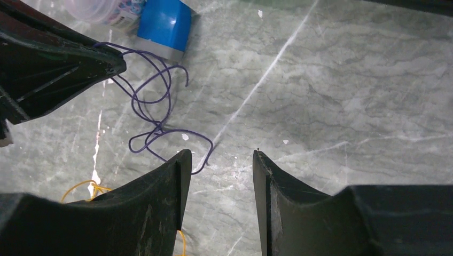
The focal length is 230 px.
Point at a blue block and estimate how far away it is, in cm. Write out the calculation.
Pixel: (165, 21)
Edges: (140, 21), (188, 33)
Size in pixels = √((188 - 140)² + (33 - 21)²) = 49 px
True size ≈ 4.5 cm
Depth = focal length · true size / size in pixels = 230 · 4.5 / 49 = 21.1 cm
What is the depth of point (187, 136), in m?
0.230
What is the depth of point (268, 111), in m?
0.198
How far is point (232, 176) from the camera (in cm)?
21.7
